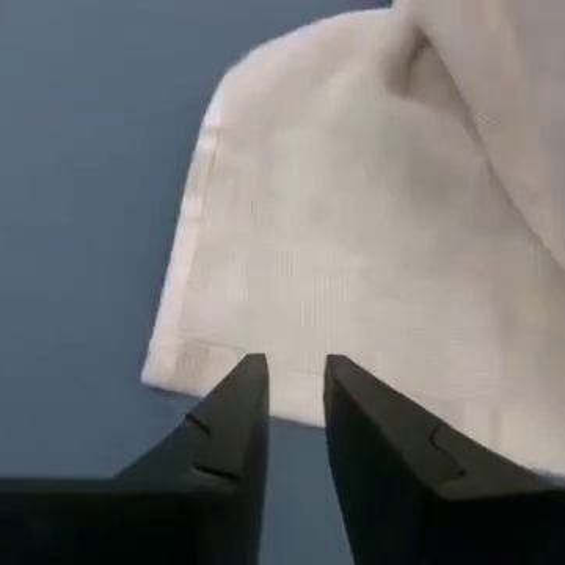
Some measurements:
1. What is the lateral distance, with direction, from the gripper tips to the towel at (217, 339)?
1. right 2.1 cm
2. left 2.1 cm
2
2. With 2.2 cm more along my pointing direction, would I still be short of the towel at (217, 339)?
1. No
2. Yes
2
